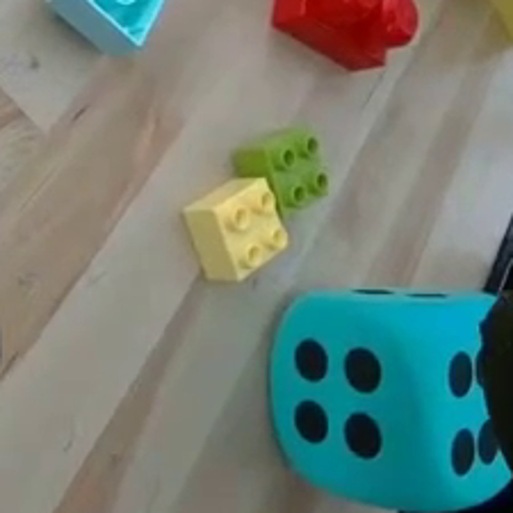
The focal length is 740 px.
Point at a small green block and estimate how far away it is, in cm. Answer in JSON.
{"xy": [283, 165], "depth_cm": 30.3}
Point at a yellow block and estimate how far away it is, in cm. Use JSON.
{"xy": [233, 224], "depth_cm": 28.5}
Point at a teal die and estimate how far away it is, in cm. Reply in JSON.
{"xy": [391, 397], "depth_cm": 27.3}
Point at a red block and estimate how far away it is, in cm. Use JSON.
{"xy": [345, 5], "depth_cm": 31.8}
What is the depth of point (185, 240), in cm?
29.8
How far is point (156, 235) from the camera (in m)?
0.288
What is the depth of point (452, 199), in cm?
42.7
